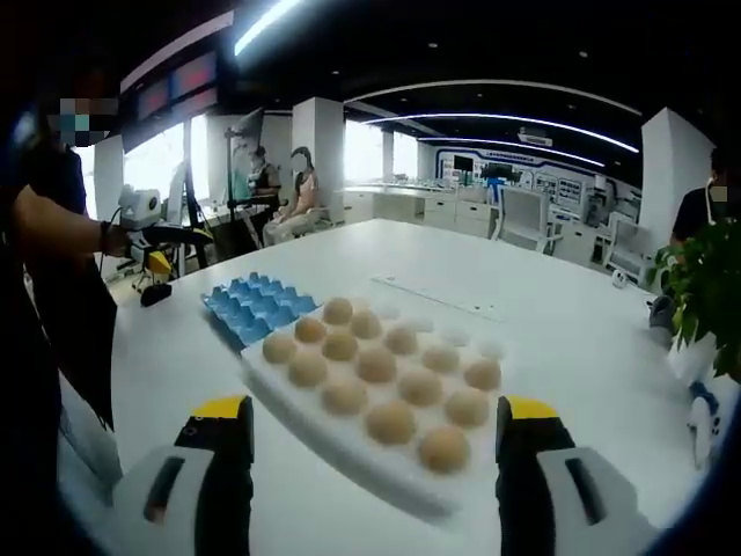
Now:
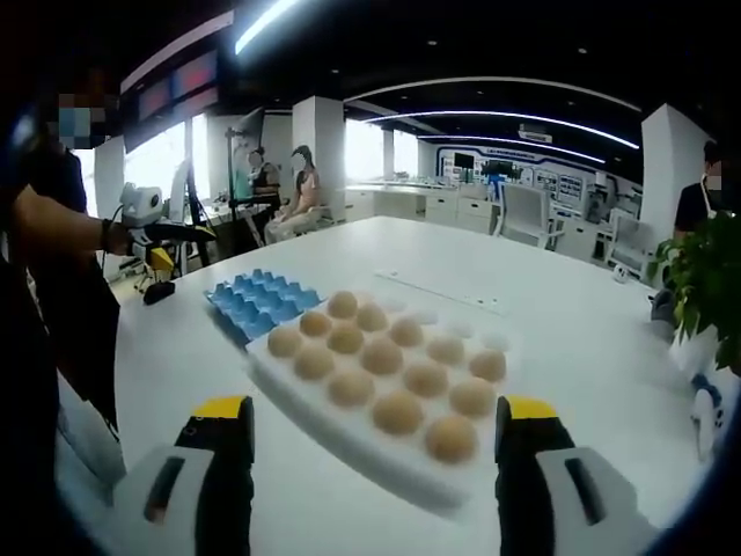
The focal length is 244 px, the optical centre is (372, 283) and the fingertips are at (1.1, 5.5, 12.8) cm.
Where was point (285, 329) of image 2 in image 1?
[280, 335]
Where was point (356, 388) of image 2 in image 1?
[349, 396]
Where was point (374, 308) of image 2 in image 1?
[369, 315]
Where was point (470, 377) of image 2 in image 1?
[465, 386]
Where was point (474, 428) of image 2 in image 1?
[467, 438]
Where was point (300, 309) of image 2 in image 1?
[295, 315]
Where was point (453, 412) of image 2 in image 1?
[446, 423]
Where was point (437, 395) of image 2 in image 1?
[430, 405]
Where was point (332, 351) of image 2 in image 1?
[326, 358]
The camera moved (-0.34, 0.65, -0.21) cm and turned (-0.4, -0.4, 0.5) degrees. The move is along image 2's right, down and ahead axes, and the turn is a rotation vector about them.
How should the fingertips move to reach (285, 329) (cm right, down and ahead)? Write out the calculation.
In image 1: (280, 335)
Lens distortion: small
Without the rotation = (280, 335) rotated by (0.4, 0.4, -0.5) degrees = (283, 334)
Parallax in y = 334 - 329 = 5 px, too small to triangulate
Estimated depth ~ 29.3 cm
Right of the camera ~ -11.0 cm
Down from the camera ~ 5.9 cm
Offset = (right, down, depth) - fingertips = (-11.0, 5.9, 29.3) - (1.1, 5.5, 12.8) = (-12.1, 0.4, 16.5) cm
Would closing now pinch that exact spot? no
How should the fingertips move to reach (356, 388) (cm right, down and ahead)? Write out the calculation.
In image 1: (349, 396)
Lens distortion: small
Without the rotation = (349, 396) rotated by (0.4, 0.4, -0.5) degrees = (352, 394)
Parallax in y = 394 - 388 = 6 px, too small to triangulate
Estimated depth ~ 20.1 cm
Right of the camera ~ -1.4 cm
Down from the camera ~ 9.3 cm
Offset = (right, down, depth) - fingertips = (-1.4, 9.3, 20.1) - (1.1, 5.5, 12.8) = (-2.5, 3.8, 7.3) cm
Would closing now pinch that exact spot? no
